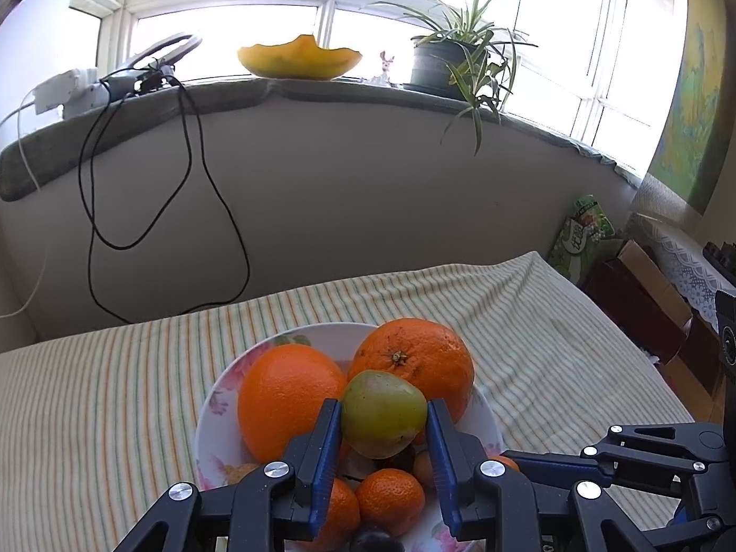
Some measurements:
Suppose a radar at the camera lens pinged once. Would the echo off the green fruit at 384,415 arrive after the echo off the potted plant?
no
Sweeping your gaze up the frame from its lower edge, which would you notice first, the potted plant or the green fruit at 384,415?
the green fruit
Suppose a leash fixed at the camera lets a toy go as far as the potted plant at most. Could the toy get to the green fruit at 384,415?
yes
